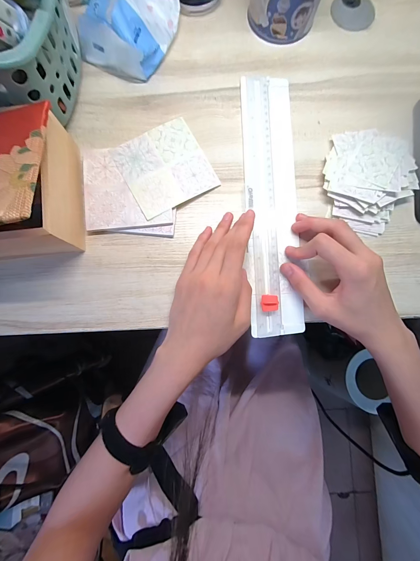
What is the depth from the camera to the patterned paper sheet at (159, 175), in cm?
29.7
